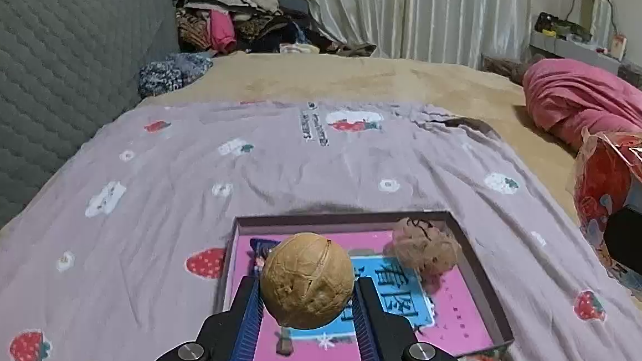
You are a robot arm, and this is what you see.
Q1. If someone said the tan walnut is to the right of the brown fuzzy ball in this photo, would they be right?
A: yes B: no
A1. B

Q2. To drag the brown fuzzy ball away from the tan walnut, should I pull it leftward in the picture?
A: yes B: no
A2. B

